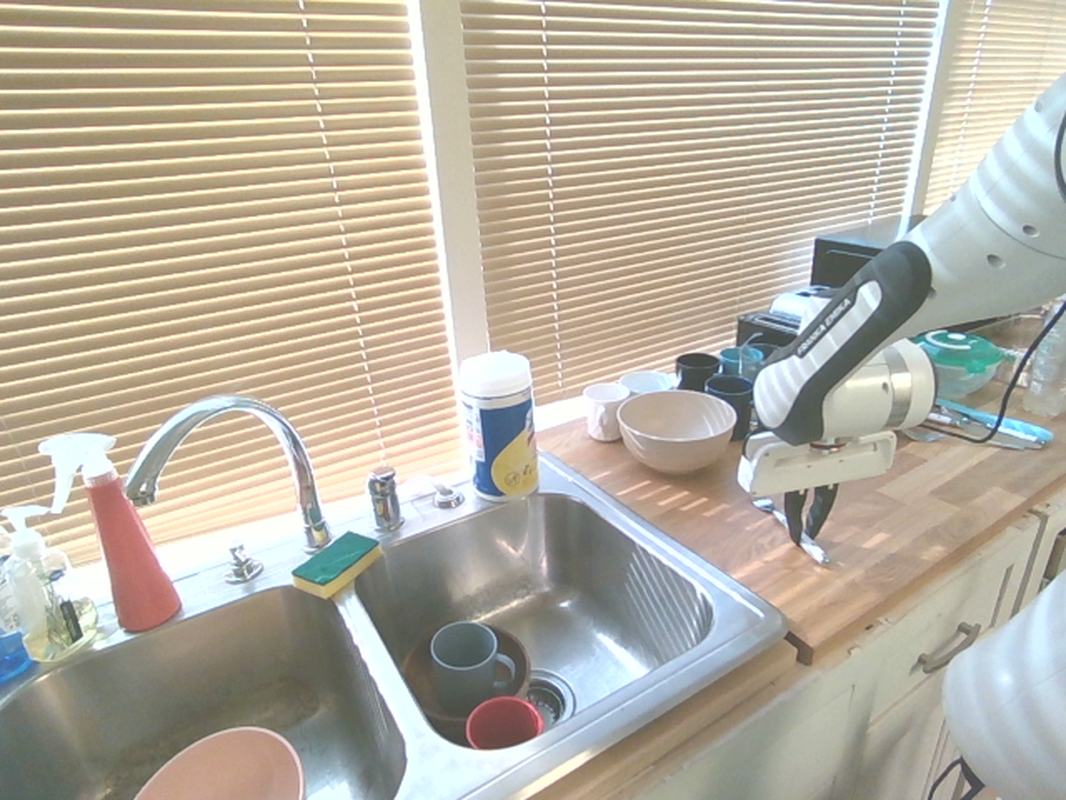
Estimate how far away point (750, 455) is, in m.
0.804
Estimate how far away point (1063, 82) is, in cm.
41.1
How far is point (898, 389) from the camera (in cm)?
64.6
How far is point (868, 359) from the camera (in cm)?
57.0
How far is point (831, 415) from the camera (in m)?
0.642
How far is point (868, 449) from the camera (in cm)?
82.7
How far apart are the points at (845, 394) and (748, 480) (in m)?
0.203
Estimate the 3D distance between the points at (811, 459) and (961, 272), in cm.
37.1
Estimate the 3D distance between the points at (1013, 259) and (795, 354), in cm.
19.9
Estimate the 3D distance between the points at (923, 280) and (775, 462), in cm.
34.8
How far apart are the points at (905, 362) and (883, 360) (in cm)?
2.1
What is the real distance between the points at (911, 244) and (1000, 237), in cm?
6.4
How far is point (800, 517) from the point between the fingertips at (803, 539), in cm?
5.2
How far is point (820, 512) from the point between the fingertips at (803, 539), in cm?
5.2
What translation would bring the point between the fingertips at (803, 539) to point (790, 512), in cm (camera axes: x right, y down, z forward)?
-3.1, -4.2, -3.3
